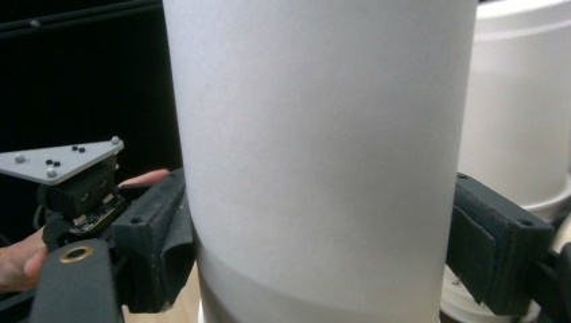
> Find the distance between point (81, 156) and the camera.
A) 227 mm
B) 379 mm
A)
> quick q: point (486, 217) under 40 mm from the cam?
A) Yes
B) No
B)
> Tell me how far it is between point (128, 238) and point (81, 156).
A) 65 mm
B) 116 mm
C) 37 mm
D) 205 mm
D)
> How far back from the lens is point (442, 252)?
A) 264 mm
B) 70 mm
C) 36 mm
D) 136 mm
B)
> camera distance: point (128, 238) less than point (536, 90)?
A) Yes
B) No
A)
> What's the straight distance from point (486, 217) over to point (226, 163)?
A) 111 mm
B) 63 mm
B)
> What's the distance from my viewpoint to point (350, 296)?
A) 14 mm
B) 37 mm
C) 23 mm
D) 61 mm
D)
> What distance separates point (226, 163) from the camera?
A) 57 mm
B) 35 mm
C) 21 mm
A)
